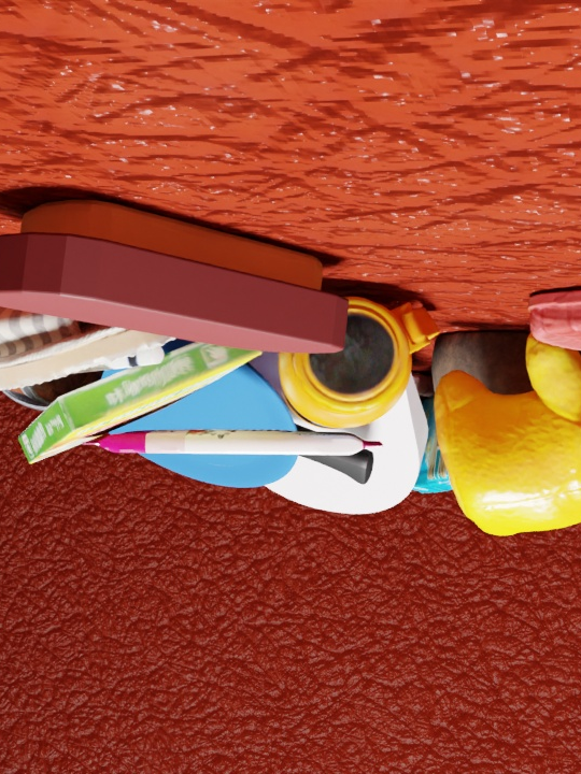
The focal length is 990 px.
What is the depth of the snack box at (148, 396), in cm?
66.4
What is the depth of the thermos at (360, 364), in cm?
62.0
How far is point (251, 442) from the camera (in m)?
0.661
